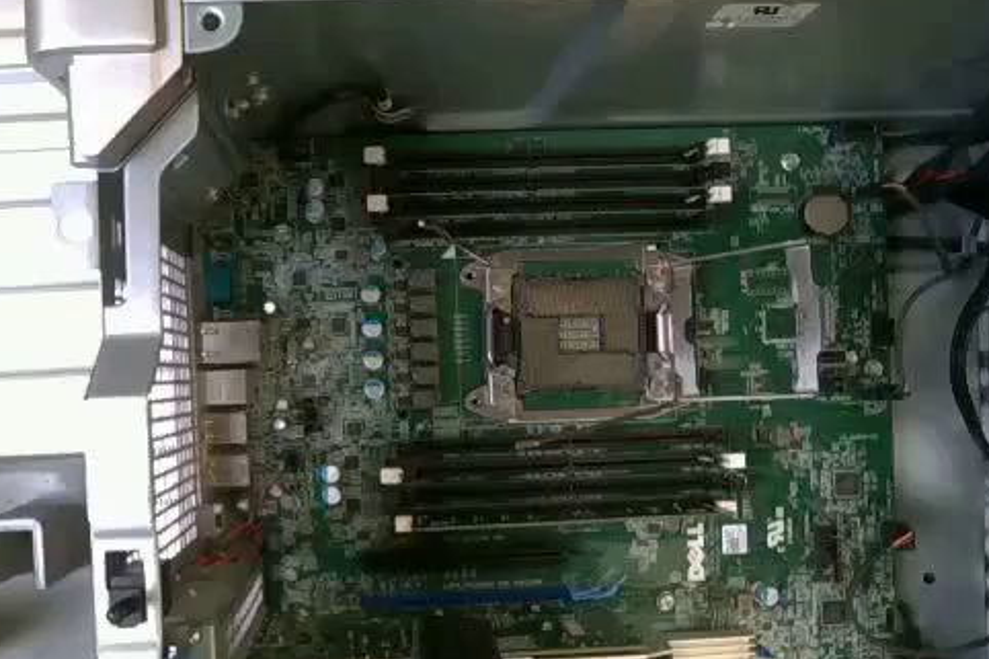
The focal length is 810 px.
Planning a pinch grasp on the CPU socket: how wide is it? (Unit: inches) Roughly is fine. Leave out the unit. 3
